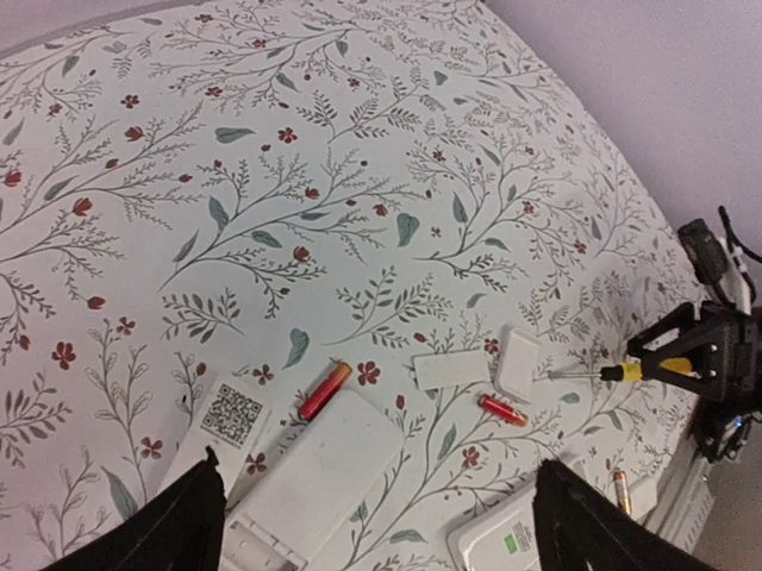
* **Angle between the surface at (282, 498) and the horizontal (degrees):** 2
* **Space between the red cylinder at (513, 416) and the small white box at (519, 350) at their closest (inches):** 0.4
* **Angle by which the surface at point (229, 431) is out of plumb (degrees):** 89
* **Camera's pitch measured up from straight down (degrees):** 31
